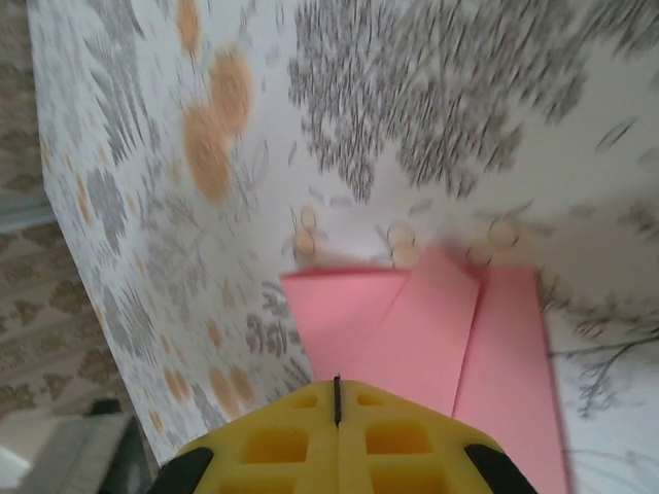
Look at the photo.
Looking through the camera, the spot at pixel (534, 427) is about 10 cm away.
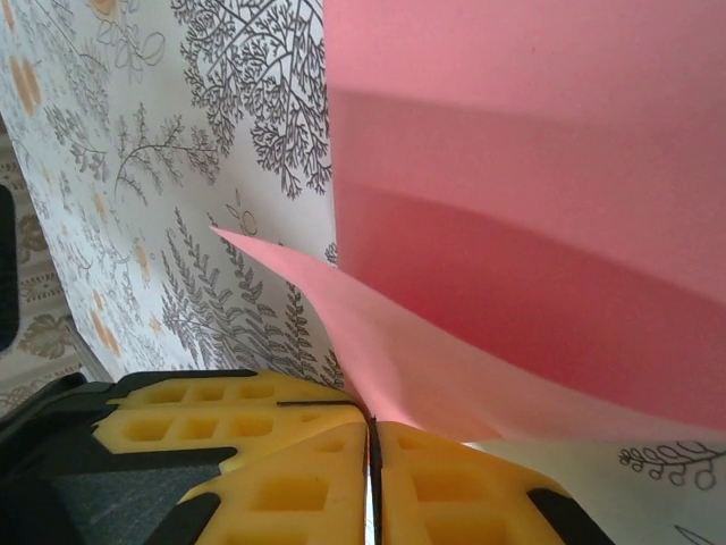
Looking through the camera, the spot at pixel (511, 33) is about 6 cm away.
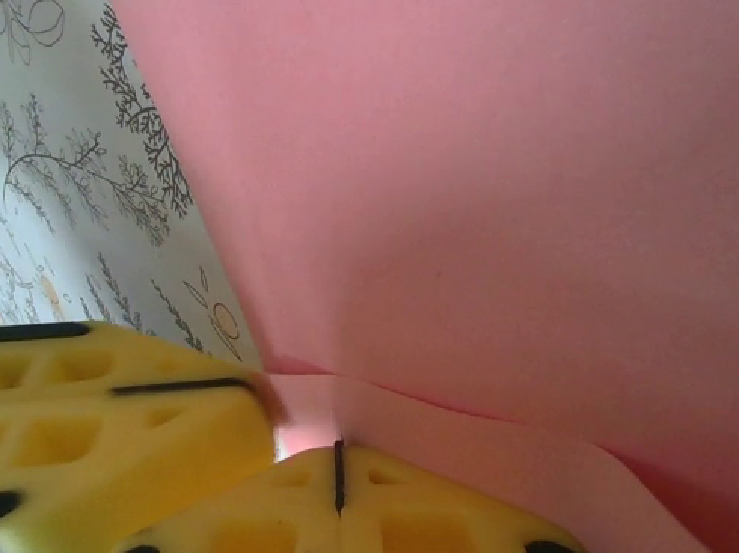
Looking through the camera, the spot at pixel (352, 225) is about 7 cm away.
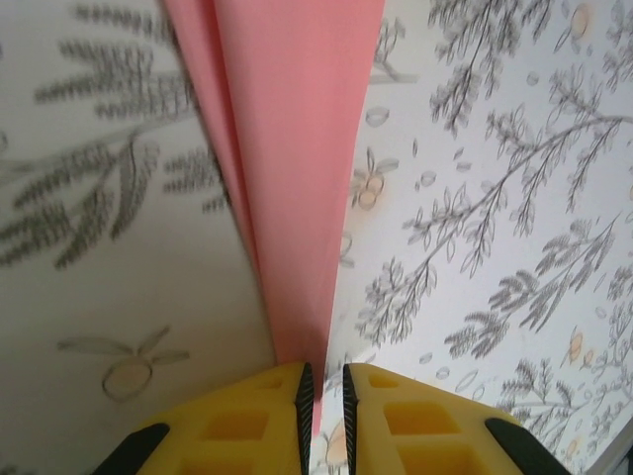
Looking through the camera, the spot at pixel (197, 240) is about 7 cm away.
